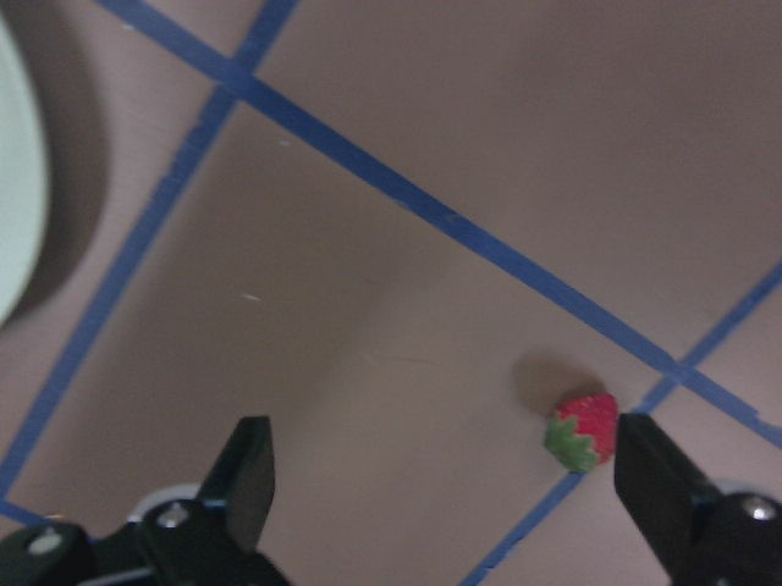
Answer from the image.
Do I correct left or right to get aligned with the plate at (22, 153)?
Left.
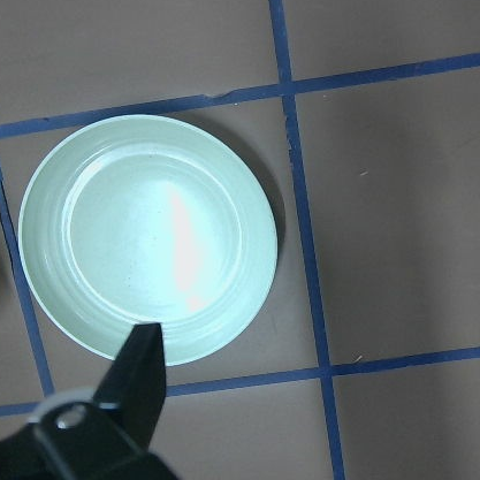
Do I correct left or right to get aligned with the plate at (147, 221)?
Left.
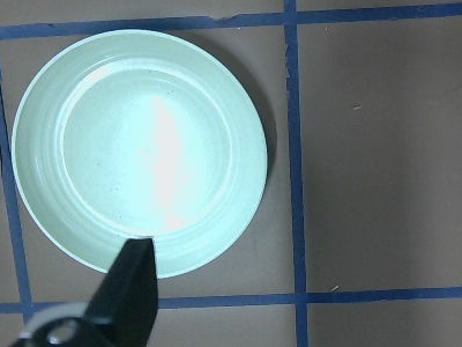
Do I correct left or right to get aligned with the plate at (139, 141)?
Left.
